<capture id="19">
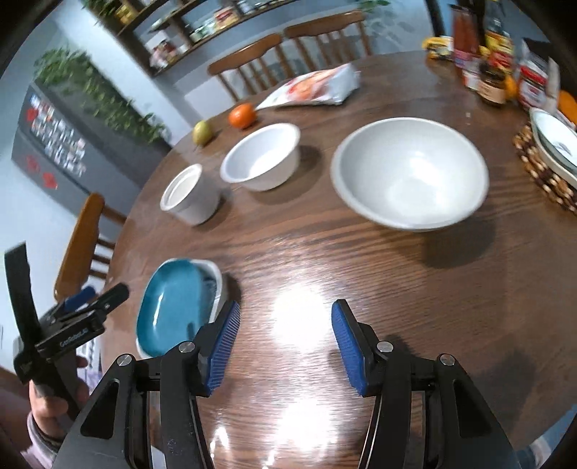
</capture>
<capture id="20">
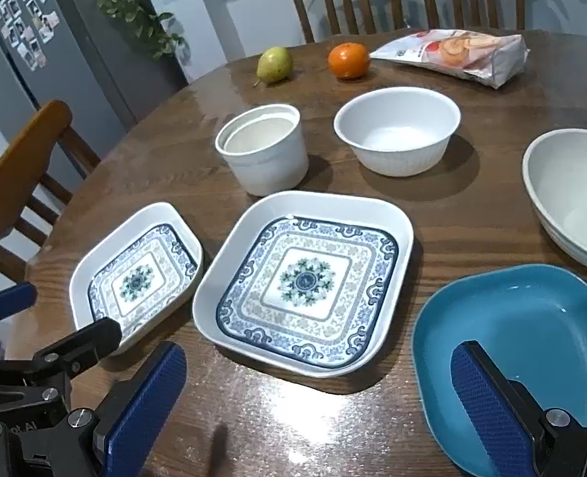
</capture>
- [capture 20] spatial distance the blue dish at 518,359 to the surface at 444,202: 14.9 cm
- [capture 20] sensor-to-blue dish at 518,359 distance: 17.5 cm
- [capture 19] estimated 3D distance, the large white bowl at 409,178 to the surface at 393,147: 3.8 cm
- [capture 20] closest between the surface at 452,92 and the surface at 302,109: The surface at 452,92
